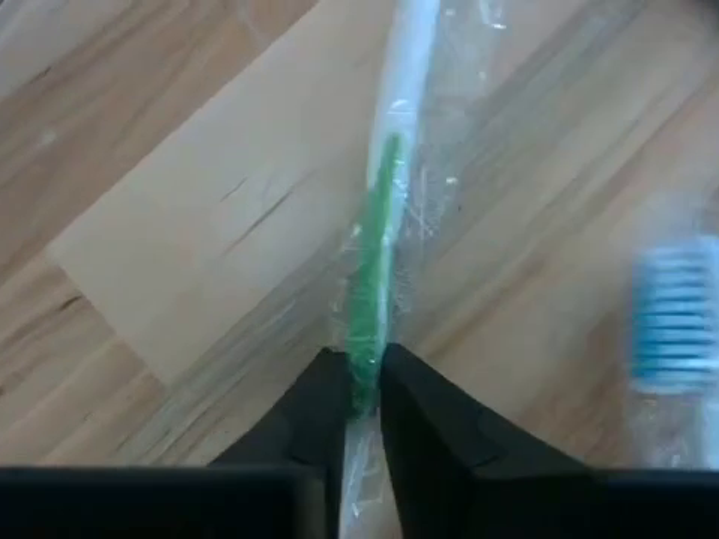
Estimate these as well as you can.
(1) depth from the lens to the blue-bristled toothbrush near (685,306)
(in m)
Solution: 0.103 metres
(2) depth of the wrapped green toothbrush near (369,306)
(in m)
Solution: 0.103 metres
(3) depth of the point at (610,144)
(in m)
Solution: 0.111 metres
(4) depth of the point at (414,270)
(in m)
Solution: 0.106 metres
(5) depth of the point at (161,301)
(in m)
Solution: 0.103 metres
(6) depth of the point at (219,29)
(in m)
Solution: 0.106 metres
